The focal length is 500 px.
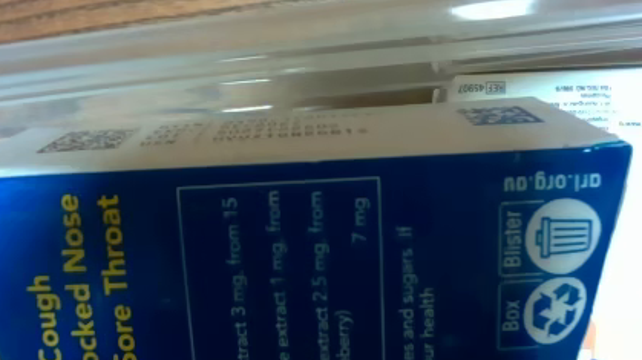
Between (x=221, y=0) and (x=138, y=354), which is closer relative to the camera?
(x=138, y=354)

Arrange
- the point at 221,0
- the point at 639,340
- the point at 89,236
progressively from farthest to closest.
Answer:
the point at 221,0 → the point at 639,340 → the point at 89,236

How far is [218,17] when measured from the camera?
0.170 meters

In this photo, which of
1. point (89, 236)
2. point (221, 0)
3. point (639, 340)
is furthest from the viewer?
point (221, 0)

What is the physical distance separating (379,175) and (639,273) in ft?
0.311

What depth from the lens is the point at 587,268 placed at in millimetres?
61

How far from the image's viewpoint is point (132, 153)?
63 millimetres

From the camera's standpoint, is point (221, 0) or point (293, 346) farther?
point (221, 0)

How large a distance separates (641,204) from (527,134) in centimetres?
7.2

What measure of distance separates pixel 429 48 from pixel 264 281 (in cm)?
12.3

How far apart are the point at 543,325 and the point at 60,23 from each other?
0.182 metres

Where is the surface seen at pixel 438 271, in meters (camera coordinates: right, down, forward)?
(0.015, 0.012, 0.062)

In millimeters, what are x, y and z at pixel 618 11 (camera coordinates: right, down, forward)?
(89, -50, 156)

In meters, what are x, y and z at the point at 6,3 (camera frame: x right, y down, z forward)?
(-0.113, -0.063, 0.178)

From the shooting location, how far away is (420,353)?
63mm

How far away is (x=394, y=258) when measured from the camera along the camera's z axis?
6.1 centimetres

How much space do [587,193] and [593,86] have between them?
0.220 feet

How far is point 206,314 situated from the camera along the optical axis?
61mm

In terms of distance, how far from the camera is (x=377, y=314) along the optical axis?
62 mm

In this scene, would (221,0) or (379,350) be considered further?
(221,0)

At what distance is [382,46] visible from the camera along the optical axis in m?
0.165

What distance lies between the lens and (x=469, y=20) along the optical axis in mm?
161

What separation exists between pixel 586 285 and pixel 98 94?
16.8 centimetres
